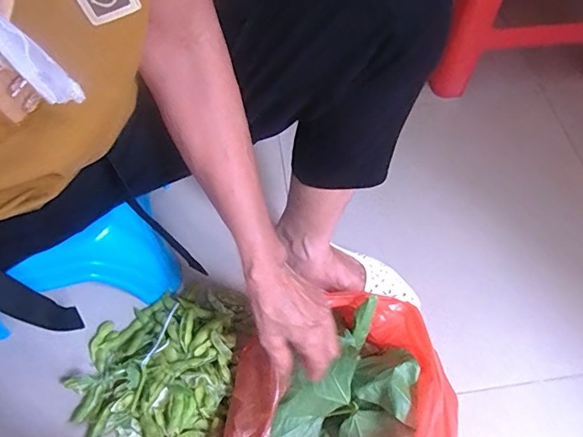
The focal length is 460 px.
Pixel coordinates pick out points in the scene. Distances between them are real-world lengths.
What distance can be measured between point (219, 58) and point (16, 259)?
27.4 centimetres

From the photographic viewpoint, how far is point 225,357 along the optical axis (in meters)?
0.57

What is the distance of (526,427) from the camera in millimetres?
566

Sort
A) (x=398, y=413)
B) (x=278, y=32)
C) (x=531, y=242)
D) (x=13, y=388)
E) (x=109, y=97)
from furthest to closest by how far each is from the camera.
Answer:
(x=531, y=242) → (x=13, y=388) → (x=398, y=413) → (x=278, y=32) → (x=109, y=97)

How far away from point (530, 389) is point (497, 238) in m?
0.23

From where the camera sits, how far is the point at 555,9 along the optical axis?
3.323ft

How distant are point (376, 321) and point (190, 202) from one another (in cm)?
35.3

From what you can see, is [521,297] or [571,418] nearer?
[571,418]

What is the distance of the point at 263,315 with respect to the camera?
41.5 cm

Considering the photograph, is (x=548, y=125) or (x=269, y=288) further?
(x=548, y=125)

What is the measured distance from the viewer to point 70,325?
55.6 cm

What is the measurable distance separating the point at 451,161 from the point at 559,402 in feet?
1.35

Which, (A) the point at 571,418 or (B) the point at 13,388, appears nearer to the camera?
(A) the point at 571,418

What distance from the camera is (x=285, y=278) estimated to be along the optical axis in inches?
16.40

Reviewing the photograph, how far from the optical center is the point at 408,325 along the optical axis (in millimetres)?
539

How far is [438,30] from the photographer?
1.133 feet

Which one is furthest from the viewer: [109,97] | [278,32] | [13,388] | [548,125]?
[548,125]

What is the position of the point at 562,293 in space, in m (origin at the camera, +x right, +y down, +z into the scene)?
(0.396, 0.111, 0.657)

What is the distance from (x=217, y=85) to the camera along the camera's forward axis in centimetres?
36.4

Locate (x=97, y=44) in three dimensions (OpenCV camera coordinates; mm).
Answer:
(-112, -100, 269)

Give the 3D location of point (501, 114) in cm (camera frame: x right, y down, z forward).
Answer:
(39.4, -19.4, 85.5)

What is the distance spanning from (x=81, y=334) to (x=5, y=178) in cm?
39.4

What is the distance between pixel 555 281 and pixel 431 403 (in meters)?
0.33
